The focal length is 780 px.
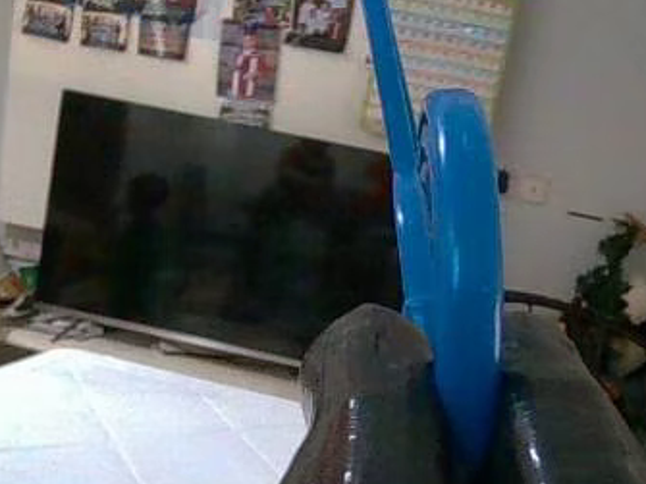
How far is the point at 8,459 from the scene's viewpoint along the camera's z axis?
52.0cm

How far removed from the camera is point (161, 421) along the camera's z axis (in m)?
0.641

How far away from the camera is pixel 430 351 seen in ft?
0.251

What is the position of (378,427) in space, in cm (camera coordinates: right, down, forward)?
(0.5, 1.6, 6.6)

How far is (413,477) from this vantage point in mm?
61

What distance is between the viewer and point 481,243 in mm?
71

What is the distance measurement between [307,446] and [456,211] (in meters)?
0.026

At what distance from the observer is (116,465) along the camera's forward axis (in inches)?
21.08

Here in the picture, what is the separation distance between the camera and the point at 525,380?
0.073m

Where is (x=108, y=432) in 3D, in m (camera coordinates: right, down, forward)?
(-0.161, 0.145, 0.594)

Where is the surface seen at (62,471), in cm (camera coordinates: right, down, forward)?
(-17.0, 15.1, 51.5)

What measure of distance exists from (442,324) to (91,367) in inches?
28.87

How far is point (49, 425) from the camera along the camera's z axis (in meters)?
0.594

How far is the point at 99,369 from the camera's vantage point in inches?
29.73
